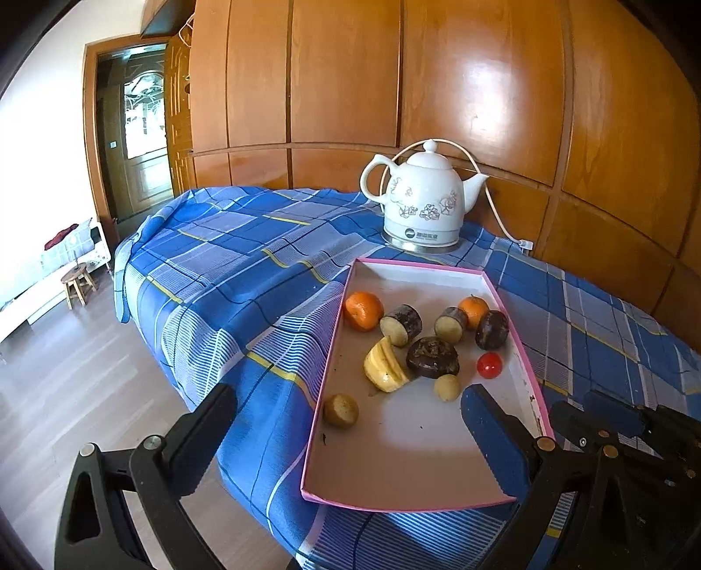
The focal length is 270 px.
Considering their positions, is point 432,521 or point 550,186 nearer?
point 432,521

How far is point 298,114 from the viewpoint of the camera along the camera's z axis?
66.2 cm

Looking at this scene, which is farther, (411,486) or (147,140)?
(147,140)

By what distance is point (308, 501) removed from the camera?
145 millimetres

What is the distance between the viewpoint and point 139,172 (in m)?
2.666

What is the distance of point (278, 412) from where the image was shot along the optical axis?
19.8 cm

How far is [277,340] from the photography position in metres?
0.277

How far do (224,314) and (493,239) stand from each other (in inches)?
21.95

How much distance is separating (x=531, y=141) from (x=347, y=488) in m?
0.646

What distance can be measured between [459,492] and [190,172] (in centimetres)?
164.0

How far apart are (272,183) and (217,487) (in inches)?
41.05

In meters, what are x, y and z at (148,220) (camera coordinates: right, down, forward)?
(-0.548, -0.234, 0.563)

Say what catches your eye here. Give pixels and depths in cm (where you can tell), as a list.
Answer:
- white flowered electric kettle (423, 200): 40.5 cm
- wooden floor (65, 373)
- small stool (74, 274)
- red tomato (489, 365): 22.3 cm

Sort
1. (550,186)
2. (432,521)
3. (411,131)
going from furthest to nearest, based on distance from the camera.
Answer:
1. (411,131)
2. (550,186)
3. (432,521)

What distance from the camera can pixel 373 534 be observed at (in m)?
0.137

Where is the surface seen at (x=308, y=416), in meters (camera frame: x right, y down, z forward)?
(-0.031, 0.086, 0.197)

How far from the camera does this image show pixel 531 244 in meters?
0.477

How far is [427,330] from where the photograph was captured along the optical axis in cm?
29.2
